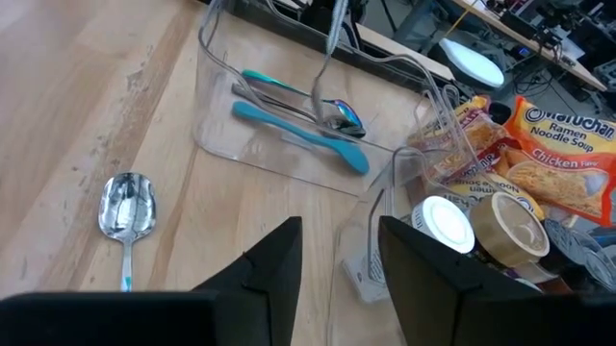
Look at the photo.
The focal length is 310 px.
The horizontal direction the spoon at pixel (127, 210) must move in the image to reach the teal-handled utensil at pixel (358, 158) is right.
The way the spoon at pixel (127, 210) must go, vertically in the frame, to land at the teal-handled utensil at pixel (358, 158) is up.
the depth move for the spoon at pixel (127, 210) to reach the teal-handled utensil at pixel (358, 158), relative to the camera, is farther
